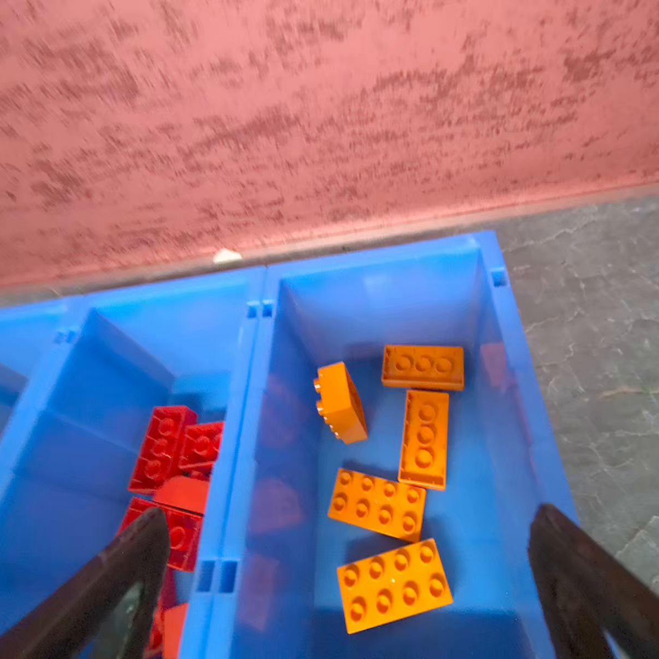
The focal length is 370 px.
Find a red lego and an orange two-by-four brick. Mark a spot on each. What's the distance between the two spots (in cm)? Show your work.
Red lego: at (165, 437), depth ≈ 30.9 cm
Orange two-by-four brick: at (391, 586), depth ≈ 22.2 cm
Difference across the image ≈ 18.7 cm
Depth difference = 30.9 - 22.2 = 8.7 cm
Distance = √(difference across the image² + depth difference²) = √(18.7² + 8.7²) = 20.6 cm
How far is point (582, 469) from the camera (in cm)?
25.1
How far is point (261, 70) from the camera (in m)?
0.308
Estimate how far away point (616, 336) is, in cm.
29.3
